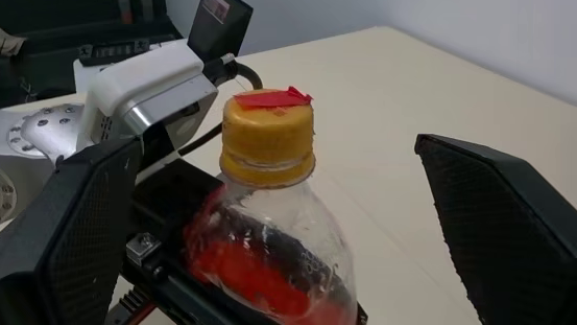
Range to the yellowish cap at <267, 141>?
0.112 metres.

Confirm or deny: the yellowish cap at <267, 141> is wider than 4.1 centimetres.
No.

